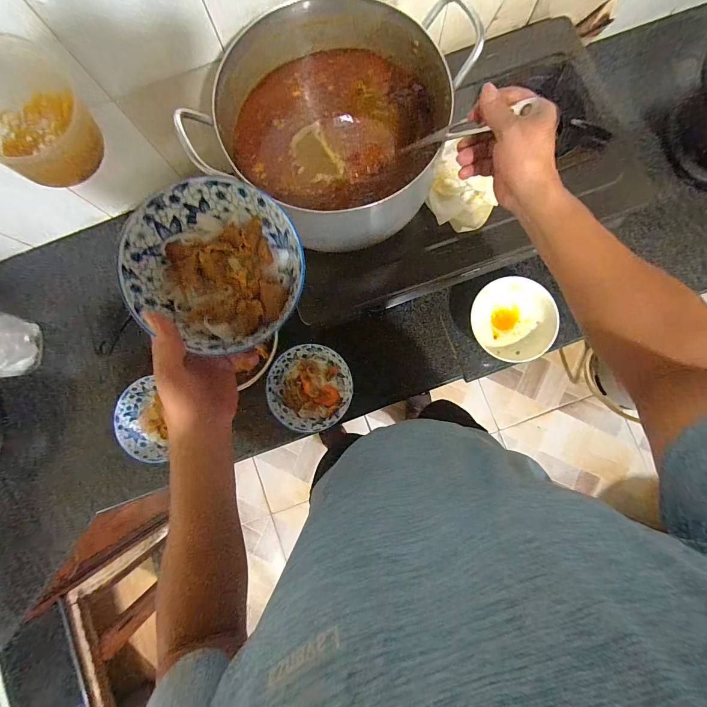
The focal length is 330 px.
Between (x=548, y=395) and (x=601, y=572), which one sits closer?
(x=601, y=572)

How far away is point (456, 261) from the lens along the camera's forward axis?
64.5 centimetres

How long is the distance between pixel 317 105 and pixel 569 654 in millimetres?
679

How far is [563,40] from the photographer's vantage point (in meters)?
0.665

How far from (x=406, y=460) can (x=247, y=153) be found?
519 mm

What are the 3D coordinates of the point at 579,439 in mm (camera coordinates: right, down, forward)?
(871, 330, 1280)

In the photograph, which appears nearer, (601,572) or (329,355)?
(601,572)

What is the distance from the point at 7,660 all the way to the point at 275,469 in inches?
32.49

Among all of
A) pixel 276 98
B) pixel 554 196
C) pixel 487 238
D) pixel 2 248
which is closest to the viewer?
pixel 554 196

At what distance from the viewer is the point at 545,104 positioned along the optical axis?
1.100 feet

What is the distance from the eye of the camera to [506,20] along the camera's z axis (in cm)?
65.0

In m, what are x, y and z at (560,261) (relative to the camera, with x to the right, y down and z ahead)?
(0.219, -0.096, 0.350)

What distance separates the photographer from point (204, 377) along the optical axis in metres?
0.333

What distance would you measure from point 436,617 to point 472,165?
0.434 m

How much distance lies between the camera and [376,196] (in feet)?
1.684

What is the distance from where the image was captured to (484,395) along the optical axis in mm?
1316

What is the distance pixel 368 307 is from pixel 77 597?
1.135m

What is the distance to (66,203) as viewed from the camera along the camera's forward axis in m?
0.796

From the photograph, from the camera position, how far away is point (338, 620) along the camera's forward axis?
7.56 inches

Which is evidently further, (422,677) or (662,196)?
(662,196)

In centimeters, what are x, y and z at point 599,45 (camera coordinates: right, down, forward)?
(56.6, -70.7, 76.3)

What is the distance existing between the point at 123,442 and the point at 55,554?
1.626 ft

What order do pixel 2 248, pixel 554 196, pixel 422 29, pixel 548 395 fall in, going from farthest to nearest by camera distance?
pixel 548 395, pixel 2 248, pixel 422 29, pixel 554 196
